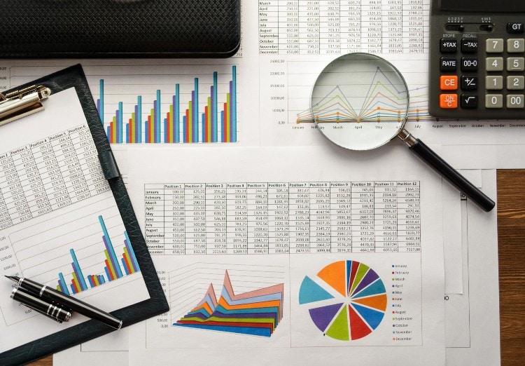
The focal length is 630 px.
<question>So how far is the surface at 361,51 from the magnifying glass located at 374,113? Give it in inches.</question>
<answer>2.5 inches</answer>
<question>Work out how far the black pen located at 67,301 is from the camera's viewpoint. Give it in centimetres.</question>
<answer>58.0 centimetres</answer>
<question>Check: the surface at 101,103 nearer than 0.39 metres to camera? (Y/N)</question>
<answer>N</answer>
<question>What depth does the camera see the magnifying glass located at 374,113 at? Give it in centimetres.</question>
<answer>58.9 centimetres</answer>
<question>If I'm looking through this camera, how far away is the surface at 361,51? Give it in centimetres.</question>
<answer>60.1 centimetres</answer>
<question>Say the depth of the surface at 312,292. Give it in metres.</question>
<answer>0.596 metres</answer>
